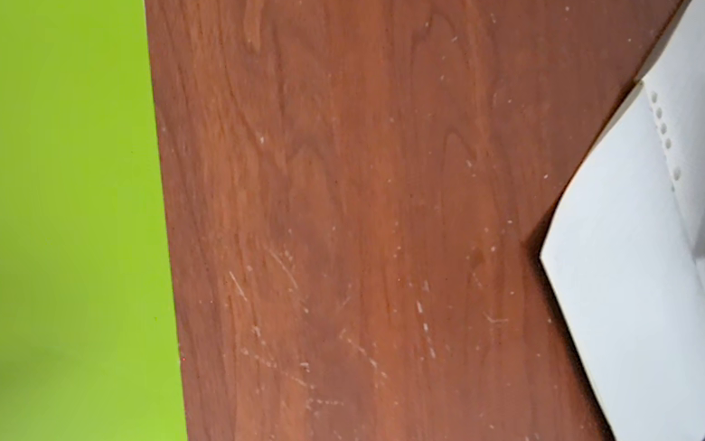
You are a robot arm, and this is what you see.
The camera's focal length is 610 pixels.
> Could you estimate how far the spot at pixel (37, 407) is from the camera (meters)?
0.131 meters
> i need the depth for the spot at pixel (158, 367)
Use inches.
6.2 inches
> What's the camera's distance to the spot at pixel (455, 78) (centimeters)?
27.8 centimeters
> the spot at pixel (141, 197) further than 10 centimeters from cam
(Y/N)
Y
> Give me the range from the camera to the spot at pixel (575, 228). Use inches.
13.4 inches
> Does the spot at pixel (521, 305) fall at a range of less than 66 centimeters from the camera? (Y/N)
Y
